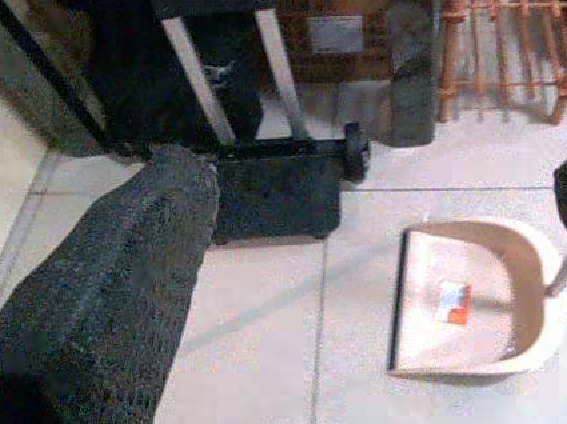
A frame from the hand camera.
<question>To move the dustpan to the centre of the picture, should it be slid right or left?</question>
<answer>left</answer>
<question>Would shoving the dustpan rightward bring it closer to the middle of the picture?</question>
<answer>no</answer>
